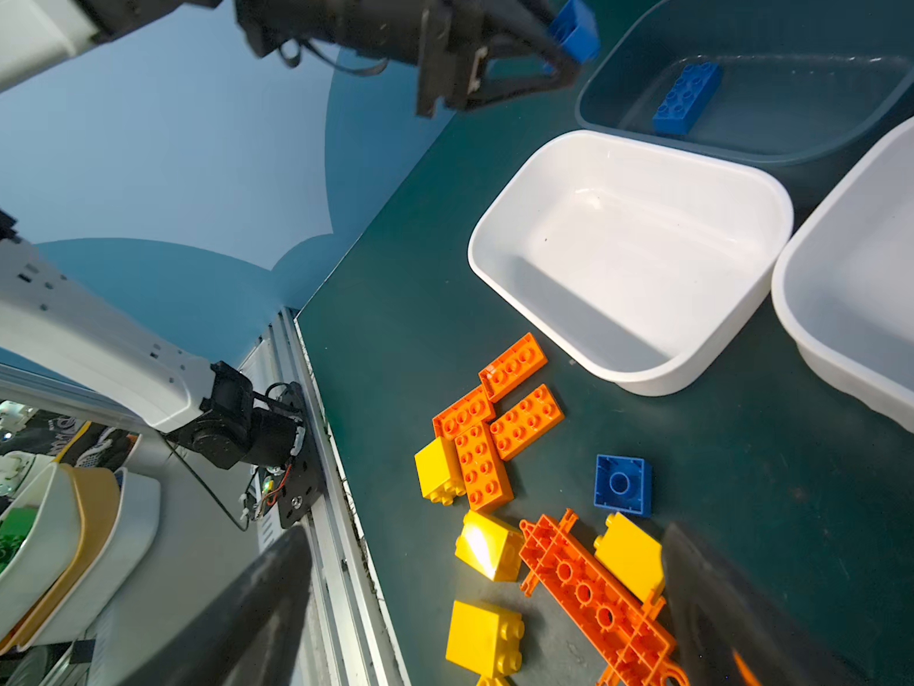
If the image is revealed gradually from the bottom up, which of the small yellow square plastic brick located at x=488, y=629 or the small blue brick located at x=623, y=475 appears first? the small yellow square plastic brick
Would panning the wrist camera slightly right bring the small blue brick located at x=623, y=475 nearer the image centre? yes
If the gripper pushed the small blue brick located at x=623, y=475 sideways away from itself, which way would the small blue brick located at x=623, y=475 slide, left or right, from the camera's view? right
